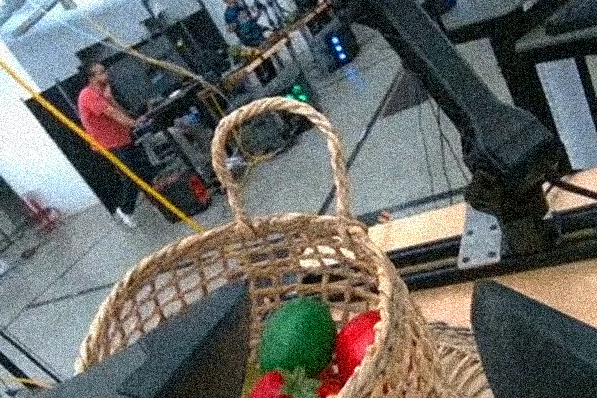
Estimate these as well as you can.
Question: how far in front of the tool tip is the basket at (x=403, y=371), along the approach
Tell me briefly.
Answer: 14.6 centimeters more.

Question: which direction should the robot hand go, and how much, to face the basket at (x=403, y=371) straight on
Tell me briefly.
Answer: 4.4 centimeters to the right and 12.8 centimeters down to line up with the basket at (x=403, y=371).

